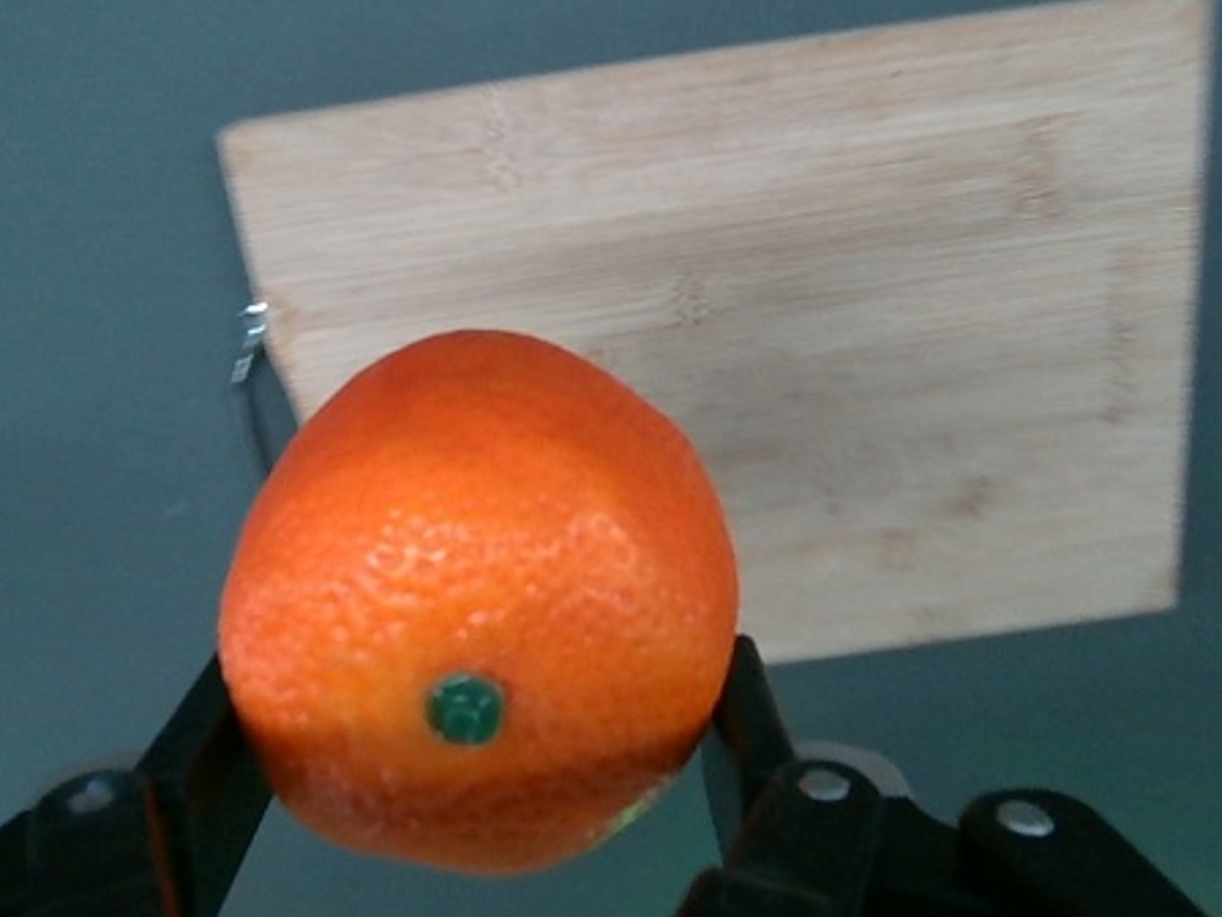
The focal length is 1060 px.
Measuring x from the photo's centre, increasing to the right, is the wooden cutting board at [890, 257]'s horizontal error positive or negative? positive
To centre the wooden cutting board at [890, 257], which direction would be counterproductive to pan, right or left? left
